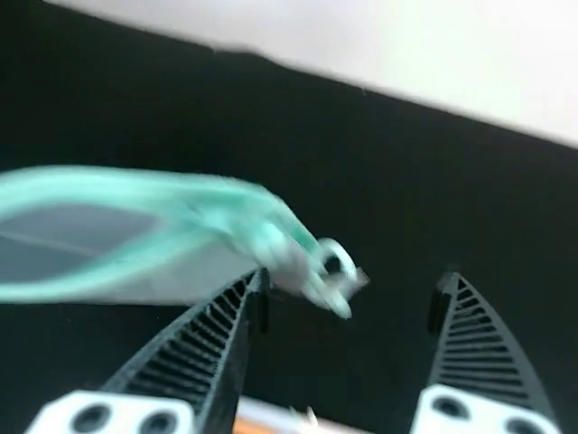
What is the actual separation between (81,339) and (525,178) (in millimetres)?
413

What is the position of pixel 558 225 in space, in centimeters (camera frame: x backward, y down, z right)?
(-34.8, 1.4, 23.0)

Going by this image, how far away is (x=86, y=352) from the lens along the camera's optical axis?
343 mm

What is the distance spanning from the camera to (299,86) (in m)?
0.45

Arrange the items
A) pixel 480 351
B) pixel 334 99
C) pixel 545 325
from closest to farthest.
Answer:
pixel 480 351, pixel 545 325, pixel 334 99

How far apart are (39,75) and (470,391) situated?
595mm

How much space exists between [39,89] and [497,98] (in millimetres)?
525

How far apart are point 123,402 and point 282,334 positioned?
266mm

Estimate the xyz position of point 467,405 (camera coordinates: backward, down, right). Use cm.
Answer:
(-7.2, 3.4, 3.2)

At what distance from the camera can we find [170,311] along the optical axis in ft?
1.15

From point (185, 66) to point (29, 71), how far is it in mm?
209

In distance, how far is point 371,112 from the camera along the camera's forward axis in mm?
425

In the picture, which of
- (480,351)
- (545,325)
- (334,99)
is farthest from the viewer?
(334,99)

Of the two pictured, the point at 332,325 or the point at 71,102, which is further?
the point at 71,102

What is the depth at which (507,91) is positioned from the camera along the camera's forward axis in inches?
16.26

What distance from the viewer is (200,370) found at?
0.293 ft

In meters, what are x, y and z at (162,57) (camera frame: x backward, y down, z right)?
(-0.505, -0.186, -0.152)

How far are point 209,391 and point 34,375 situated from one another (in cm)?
33.5

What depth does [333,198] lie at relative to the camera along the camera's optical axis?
38.4 cm

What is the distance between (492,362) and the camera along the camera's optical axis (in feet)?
0.28

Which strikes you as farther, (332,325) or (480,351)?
(332,325)

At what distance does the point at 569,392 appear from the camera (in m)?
0.29

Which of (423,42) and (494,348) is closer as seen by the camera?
(494,348)
